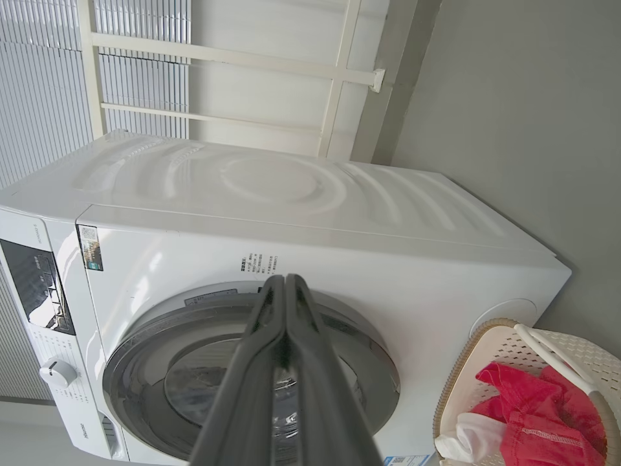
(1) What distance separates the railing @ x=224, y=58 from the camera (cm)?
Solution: 93 cm
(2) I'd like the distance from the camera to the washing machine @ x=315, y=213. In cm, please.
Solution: 48 cm
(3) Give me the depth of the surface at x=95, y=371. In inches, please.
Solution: 18 in
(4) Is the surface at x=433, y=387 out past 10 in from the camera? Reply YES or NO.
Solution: YES
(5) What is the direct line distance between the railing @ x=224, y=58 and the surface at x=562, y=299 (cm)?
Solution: 99 cm
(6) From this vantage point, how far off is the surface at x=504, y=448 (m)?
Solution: 0.44 m
